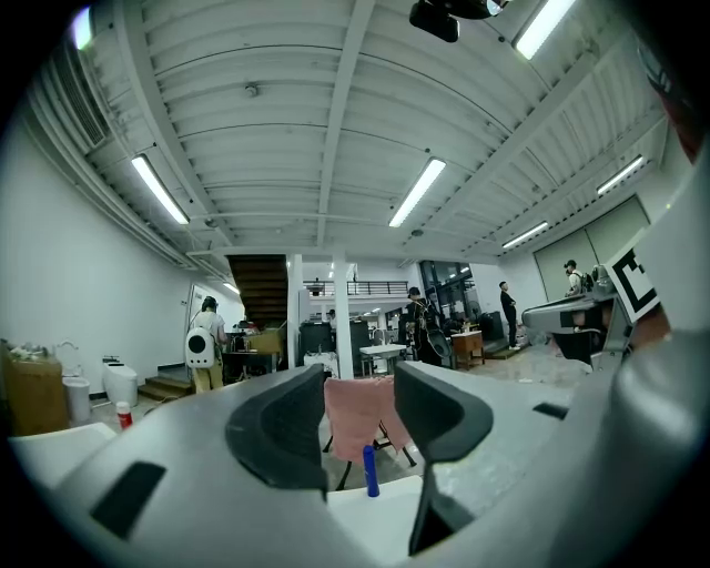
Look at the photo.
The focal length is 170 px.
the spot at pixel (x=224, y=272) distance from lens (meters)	3.728
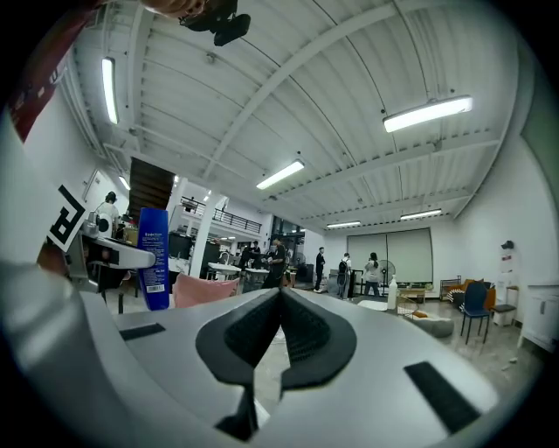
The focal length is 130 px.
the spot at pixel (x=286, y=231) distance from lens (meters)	5.887
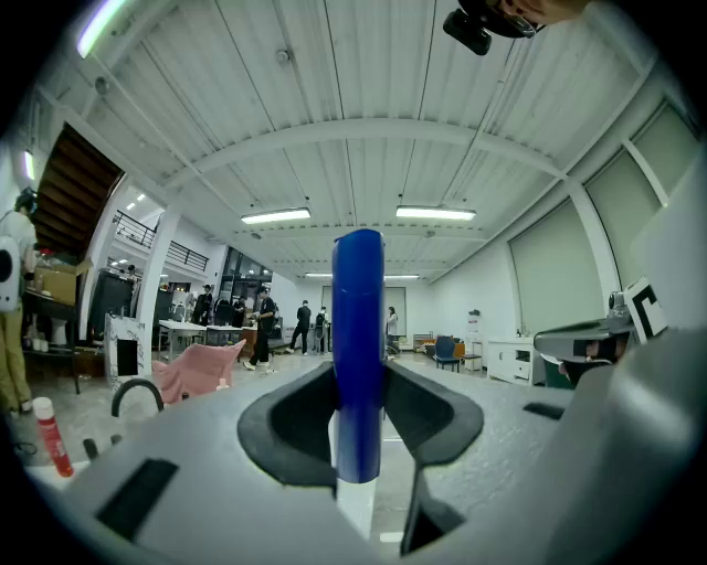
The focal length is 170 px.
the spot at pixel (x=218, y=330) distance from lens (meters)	2.708
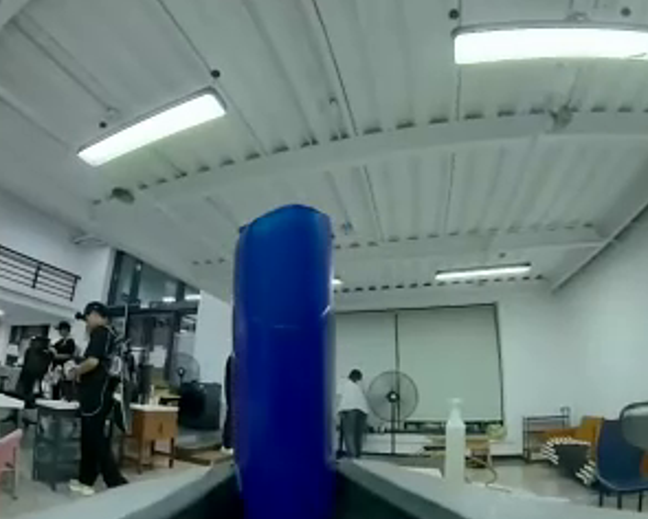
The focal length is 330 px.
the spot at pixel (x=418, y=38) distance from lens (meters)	1.718
